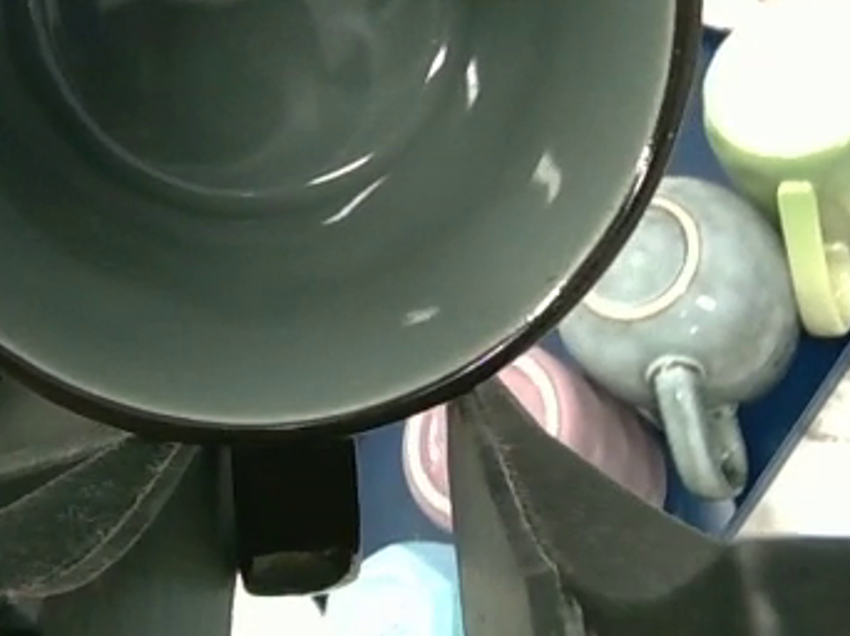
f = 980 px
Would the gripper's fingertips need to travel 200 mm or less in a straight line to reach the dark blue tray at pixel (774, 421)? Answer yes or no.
No.

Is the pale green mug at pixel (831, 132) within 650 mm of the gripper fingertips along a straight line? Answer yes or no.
Yes.

